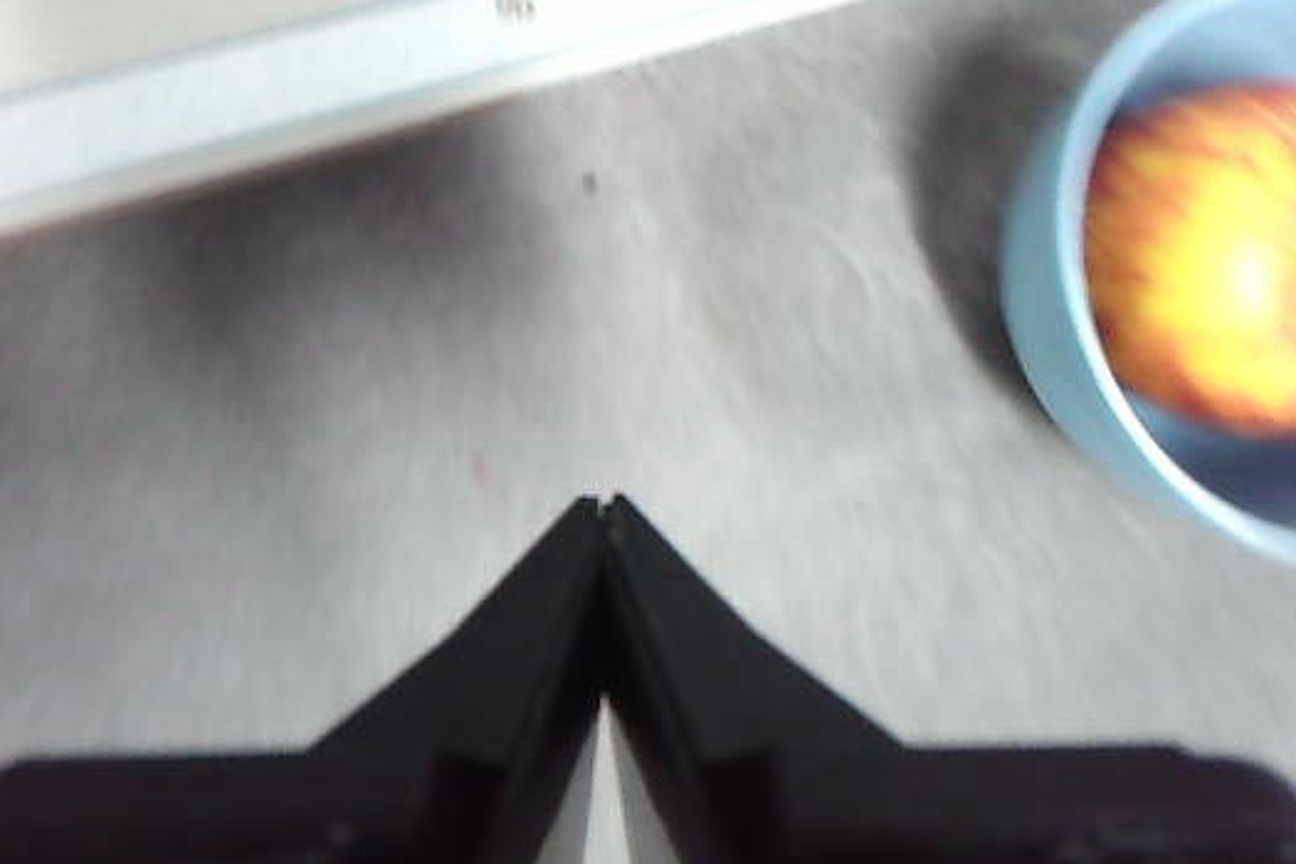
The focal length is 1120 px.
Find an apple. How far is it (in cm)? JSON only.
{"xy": [1228, 193], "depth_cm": 21.5}
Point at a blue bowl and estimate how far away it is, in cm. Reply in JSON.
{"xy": [1292, 499], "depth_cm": 23.7}
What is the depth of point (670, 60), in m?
0.260
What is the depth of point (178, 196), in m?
0.231
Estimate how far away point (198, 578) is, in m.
0.221
